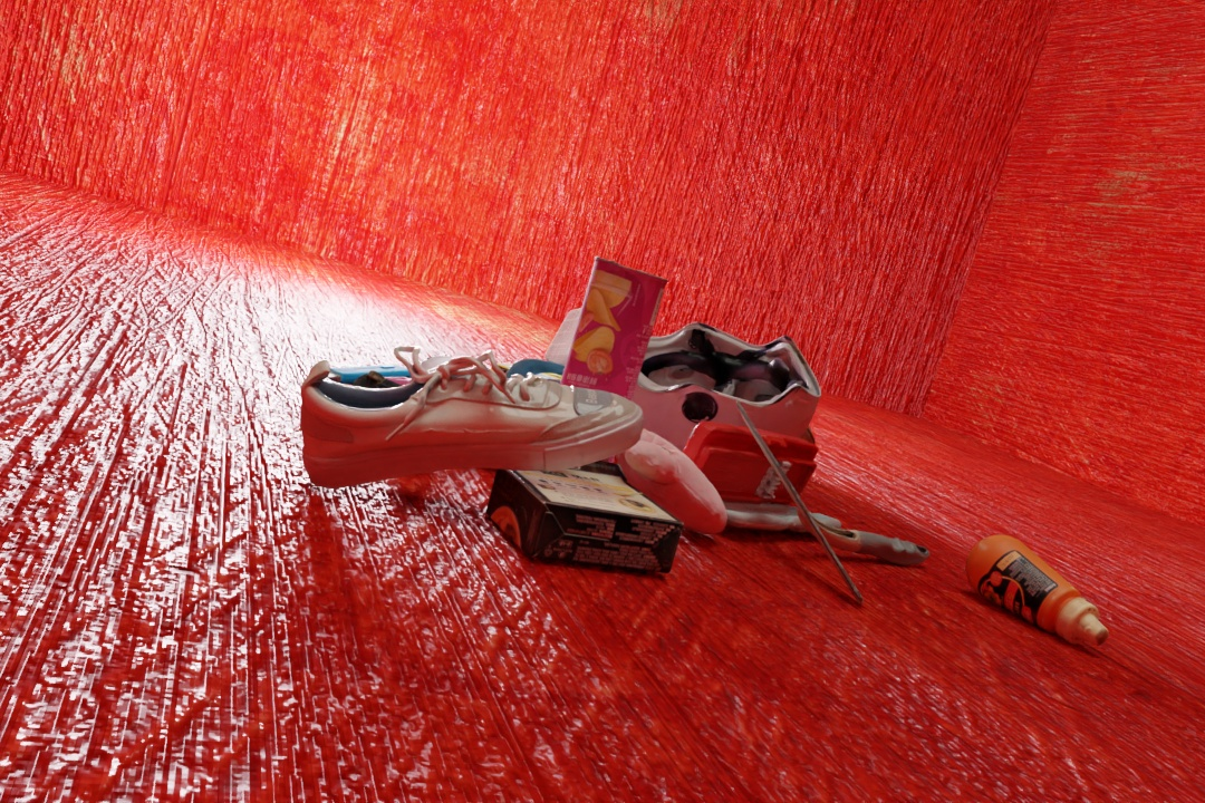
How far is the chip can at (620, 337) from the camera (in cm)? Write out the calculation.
Edge pixels: (631, 268), (594, 390)
Physical size across the line of sight ≈ 11.6 cm
Apparent size = sqrt((631 - 594)^2 + (390 - 268)^2) = 127 px
Focal length ≈ 1020 px
Distance from the camera = focal length * physical size / apparent size = 1020 * 11.6 / 127 = 93.2 cm
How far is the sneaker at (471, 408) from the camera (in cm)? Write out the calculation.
Edge pixels: (300, 430), (635, 404)
Physical size across the line of sight ≈ 24.2 cm
Apparent size = sqrt((635 - 300)^2 + (430 - 404)^2) = 336 px
Distance from the camera = focal length * physical size / apparent size = 1020 * 24.2 / 336 = 73.5 cm
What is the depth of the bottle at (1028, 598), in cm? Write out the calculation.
Edge pixels: (974, 545), (1097, 646)
Physical size across the line of sight ≈ 15.0 cm
Apparent size = sqrt((1097 - 974)^2 + (646 - 545)^2) = 159 px
Distance from the camera = focal length * physical size / apparent size = 1020 * 15.0 / 159 = 96.2 cm
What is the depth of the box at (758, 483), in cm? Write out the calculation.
Edge pixels: (683, 450), (817, 450)
Physical size across the line of sight ≈ 13.4 cm
Apparent size = 817 - 683 = 134 px
Distance from the camera = focal length * physical size / apparent size = 1020 * 13.4 / 134 = 102.0 cm
